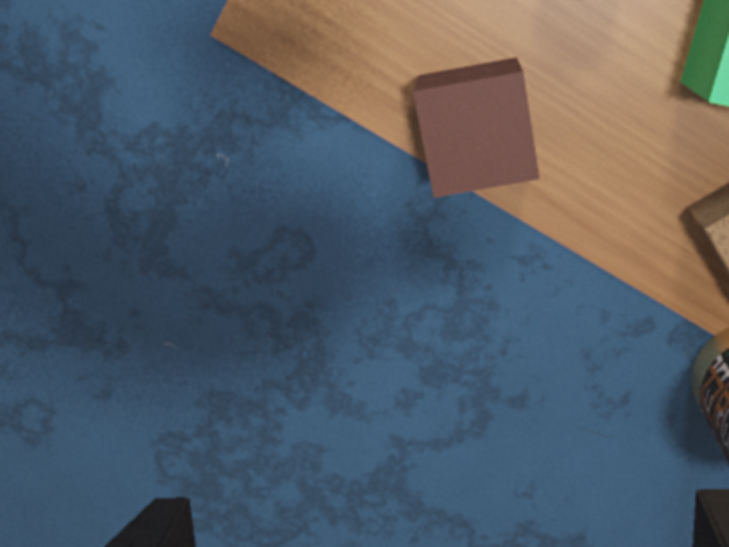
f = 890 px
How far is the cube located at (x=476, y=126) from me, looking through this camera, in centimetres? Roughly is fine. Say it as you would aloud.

Thirty-one centimetres.

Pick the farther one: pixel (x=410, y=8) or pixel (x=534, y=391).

Pixel (x=534, y=391).

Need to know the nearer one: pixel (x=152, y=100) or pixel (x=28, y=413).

Pixel (x=152, y=100).

